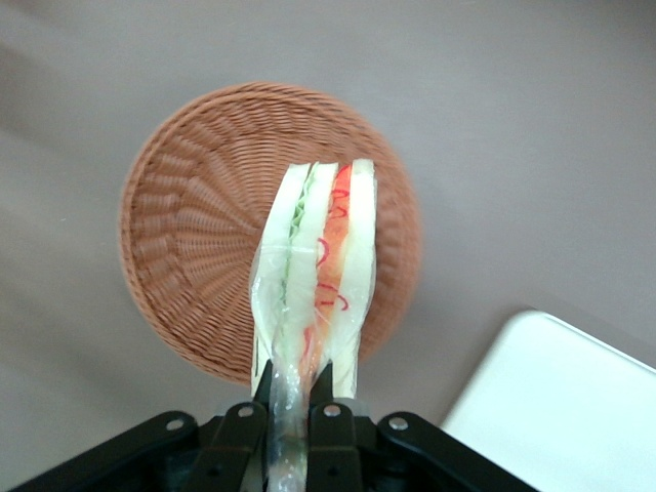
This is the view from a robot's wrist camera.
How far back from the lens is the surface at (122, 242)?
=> Close to 39.6 cm.
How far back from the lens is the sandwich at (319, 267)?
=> Close to 16.2 cm.
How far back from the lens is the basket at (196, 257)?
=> Close to 43.5 cm.
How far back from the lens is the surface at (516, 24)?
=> Close to 38.3 cm.
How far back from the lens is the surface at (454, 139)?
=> Close to 40.4 cm.
